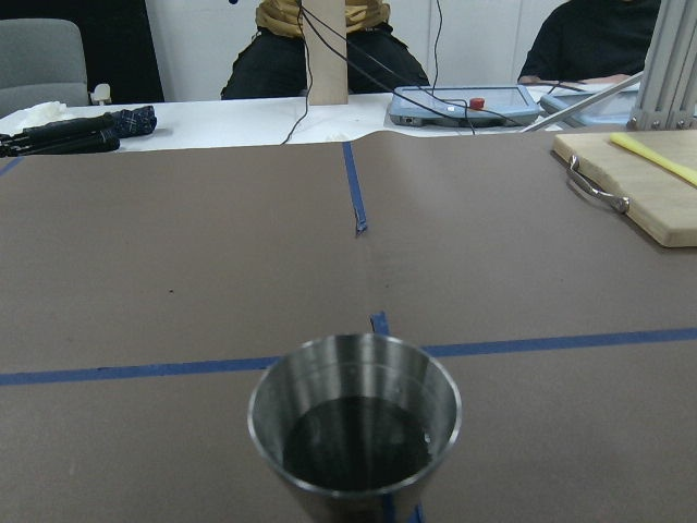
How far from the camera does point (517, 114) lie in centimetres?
98.2

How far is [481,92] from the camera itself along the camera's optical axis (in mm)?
1121

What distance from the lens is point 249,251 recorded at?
0.412 m

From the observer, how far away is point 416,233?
428mm

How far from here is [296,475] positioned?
13.6 cm

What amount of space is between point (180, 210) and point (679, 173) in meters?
0.465

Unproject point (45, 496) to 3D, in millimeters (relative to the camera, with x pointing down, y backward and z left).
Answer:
(105, -229, 138)

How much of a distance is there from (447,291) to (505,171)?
0.238 meters

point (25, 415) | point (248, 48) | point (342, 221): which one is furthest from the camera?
point (248, 48)

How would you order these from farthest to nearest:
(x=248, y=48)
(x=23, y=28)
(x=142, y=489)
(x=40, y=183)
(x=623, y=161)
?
(x=23, y=28)
(x=248, y=48)
(x=40, y=183)
(x=623, y=161)
(x=142, y=489)

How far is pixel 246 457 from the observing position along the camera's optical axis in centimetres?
24.3

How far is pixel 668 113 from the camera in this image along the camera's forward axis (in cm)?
61.2

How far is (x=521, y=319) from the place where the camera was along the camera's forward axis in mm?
325

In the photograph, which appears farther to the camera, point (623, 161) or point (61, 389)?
point (623, 161)

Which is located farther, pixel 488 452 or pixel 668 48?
pixel 668 48

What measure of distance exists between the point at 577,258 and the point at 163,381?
0.997ft

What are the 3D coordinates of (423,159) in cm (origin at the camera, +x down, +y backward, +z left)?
(-11.9, -57.5, -8.4)

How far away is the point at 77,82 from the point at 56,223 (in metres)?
1.948

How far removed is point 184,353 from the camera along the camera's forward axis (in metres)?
0.308

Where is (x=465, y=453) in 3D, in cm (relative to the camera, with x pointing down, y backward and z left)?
(9.0, -24.1, -5.5)

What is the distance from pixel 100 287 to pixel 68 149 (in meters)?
0.645

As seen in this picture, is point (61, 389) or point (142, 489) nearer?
point (142, 489)

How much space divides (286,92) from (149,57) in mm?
1063
